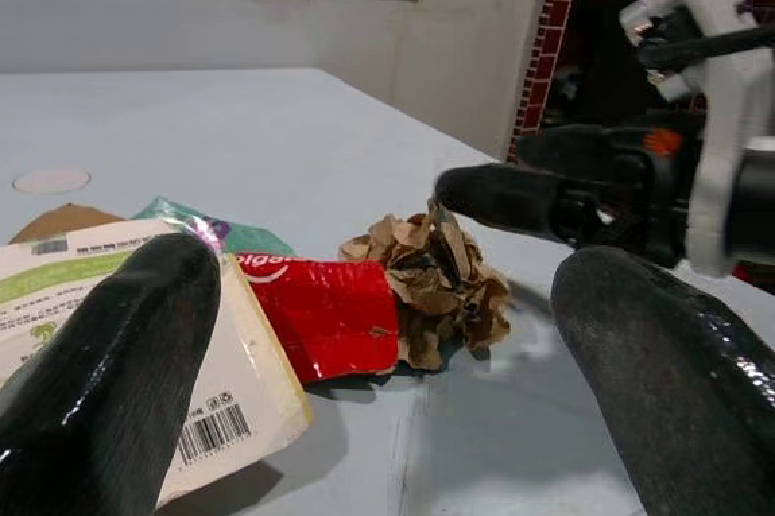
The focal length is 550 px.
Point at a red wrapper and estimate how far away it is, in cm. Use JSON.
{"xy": [322, 317], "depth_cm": 23.3}
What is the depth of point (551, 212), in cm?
23.3
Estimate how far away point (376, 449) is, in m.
0.200
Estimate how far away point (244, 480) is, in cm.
18.2
